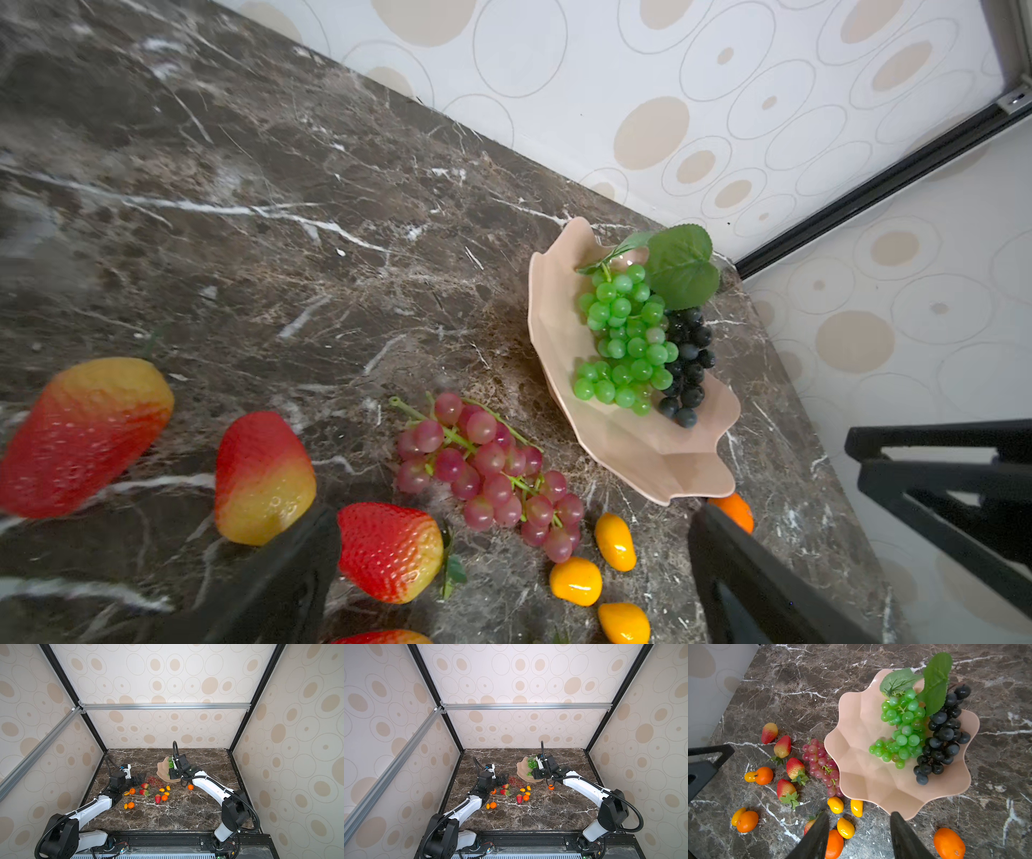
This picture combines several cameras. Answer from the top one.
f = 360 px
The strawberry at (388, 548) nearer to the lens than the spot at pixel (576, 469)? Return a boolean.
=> True
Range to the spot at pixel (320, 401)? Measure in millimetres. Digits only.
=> 221
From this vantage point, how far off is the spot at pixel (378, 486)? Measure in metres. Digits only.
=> 0.218
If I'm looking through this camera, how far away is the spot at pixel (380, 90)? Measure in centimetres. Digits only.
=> 37.8
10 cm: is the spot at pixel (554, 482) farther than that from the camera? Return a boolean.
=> True
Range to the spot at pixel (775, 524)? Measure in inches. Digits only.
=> 16.7
